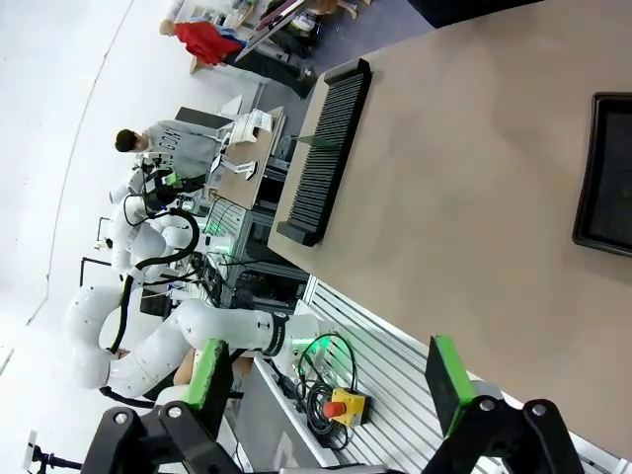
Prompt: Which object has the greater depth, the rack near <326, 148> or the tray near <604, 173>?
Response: rack

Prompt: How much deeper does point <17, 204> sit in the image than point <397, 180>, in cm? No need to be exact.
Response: 312

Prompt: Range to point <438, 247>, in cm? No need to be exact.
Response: 53

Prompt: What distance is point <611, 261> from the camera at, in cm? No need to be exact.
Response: 29

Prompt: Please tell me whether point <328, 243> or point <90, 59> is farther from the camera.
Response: point <90, 59>

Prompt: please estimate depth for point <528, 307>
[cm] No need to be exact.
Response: 38

